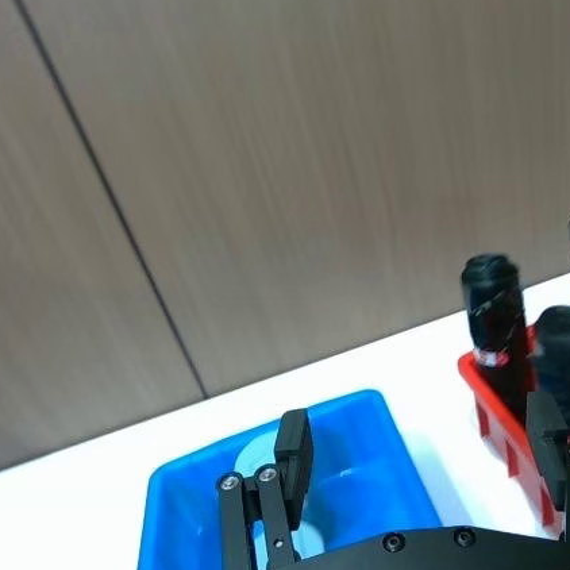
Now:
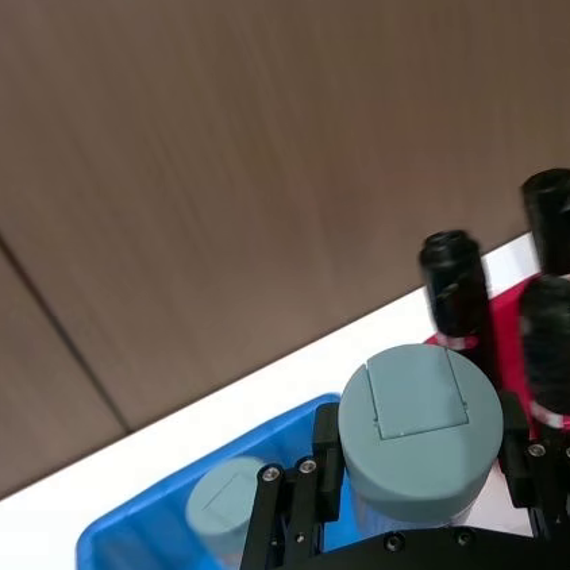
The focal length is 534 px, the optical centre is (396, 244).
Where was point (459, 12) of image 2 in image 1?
[539, 47]
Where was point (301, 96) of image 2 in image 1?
[382, 118]
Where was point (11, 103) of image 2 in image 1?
[143, 112]
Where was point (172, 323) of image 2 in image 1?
[250, 308]
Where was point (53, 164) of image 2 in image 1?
[169, 163]
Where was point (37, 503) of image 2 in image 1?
[128, 442]
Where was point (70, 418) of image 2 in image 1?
[161, 376]
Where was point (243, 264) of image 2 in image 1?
[316, 263]
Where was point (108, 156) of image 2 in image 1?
[213, 159]
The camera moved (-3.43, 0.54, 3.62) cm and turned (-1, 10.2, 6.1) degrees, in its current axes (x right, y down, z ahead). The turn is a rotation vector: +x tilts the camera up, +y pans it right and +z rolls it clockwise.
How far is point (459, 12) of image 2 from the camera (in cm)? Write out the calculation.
In image 1: (539, 47)
Lens distortion: small
Without the rotation = (539, 47) rotated by (1, -10.2, -6.1) degrees = (420, 33)
Shift in x = 420 − 459 = -39 px
Pixels from centre = 420 − 396 = 24 px
Depth = (focal length × move right − pixels from centre × move ahead) / shift = (534 × (-3.43) − 24 × 3.62) / (-39) = (-1831.62 − 86.88) / (-39) = -1918.5 / (-39) = 49.2 cm
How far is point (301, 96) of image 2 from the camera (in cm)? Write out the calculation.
In image 1: (382, 118)
Lens distortion: small
Without the rotation = (382, 118) rotated by (1, -10.2, -6.1) degrees = (271, 112)
Shift in x = 271 − 301 = -30 px
Pixels from centre = 271 − 396 = -125 px
Depth = (focal length × move right − pixels from centre × move ahead) / shift = (534 × (-3.43) − (-125) × 3.62) / (-30) = (-1831.62 − (-452.5)) / (-30) = -1379.12 / (-30) = 46.0 cm
